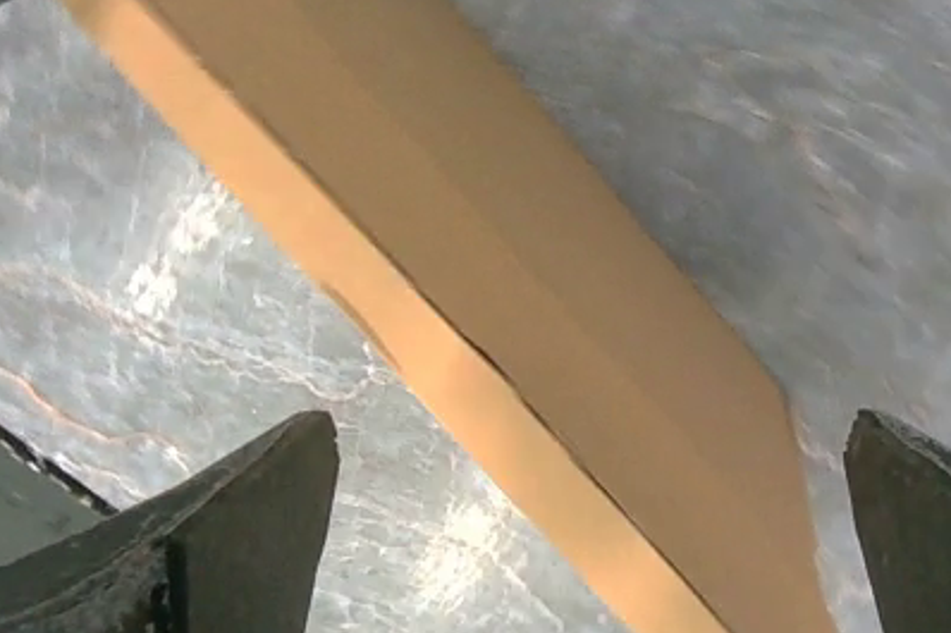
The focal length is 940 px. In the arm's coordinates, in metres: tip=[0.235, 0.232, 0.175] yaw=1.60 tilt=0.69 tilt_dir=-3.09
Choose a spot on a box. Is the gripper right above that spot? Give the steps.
Box: at (268, 17)
Where the gripper would land: (592, 366)
Error right in the image ≈ -0.061 m
Error up in the image ≈ 0.069 m
Image right, in the arm's axes = (cos(yaw), sin(yaw)) = (cos(1.60), sin(1.60)) = (-0.029, 1.000)
Image up, in the arm's axes = (-sin(yaw), cos(yaw)) = (-1.000, -0.029)
Move = error right × image right + error up × image up = -0.061 × (-0.029, 1.000) + 0.069 × (-1.000, -0.029) = (-0.067, -0.063) m
Goal = tip + move = (0.235, 0.232) + (-0.067, -0.063) = (0.168, 0.169) m
Distance to move = √((-0.067)² + (-0.063)²) = 0.092 m
Lined up (within 0.02 m)? 0.092 ≥ 0.02, so no
